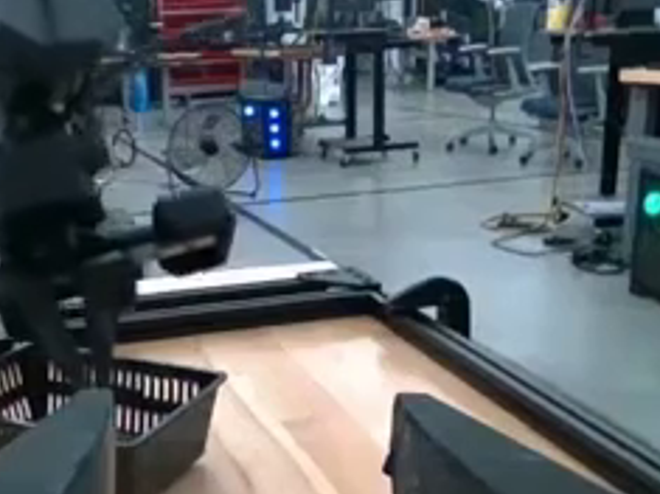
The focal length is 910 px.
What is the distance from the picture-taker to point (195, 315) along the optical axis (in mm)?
784

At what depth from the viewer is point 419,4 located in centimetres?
531.5

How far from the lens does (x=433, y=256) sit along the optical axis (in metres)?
4.31

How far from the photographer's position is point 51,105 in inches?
17.86

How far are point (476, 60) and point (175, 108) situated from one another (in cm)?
175.7

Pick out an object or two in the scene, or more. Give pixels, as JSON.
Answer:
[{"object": "dark mesh basket", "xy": [164, 439]}]

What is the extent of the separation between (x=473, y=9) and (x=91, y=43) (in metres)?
5.12

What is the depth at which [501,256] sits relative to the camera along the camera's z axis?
4.33m

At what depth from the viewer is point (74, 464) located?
0.261 ft

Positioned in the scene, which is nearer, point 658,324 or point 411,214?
point 658,324

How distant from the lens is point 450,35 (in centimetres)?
519.3

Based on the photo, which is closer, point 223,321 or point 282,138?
point 223,321

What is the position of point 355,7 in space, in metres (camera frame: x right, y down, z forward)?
(0.119, -1.328, 5.203)

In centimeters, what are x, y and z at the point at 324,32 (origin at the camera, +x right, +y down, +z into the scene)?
(-4.9, -117.1, 509.5)

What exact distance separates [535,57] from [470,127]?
611 mm

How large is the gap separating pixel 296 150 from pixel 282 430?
501.1 cm

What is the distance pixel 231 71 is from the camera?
520.8cm

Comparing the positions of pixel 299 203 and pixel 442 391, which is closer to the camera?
pixel 442 391
